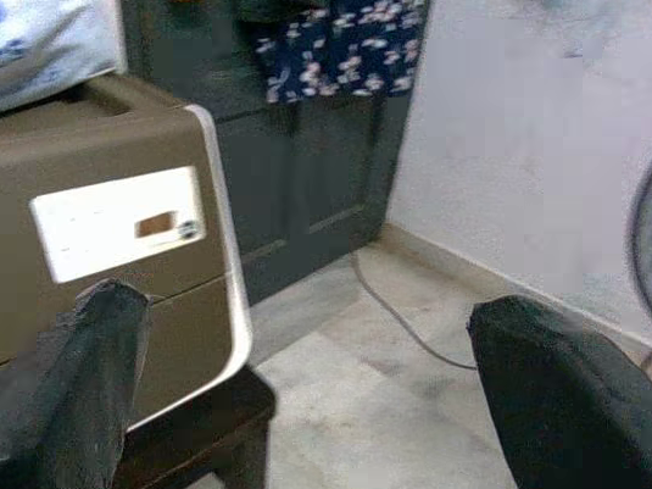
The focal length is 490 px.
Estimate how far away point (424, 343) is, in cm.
120.6
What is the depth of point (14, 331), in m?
0.274
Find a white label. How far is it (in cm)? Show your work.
Location: (88, 224)
Edges: (42, 241), (200, 206)
Span in pixels = √((200 - 42)² + (241 - 206)²) = 162 px
True span ≈ 10.2 cm
Distance = focal length × true span / span in pixels = 490 × 10.2 / 162 = 30.9 cm
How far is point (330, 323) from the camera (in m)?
1.241
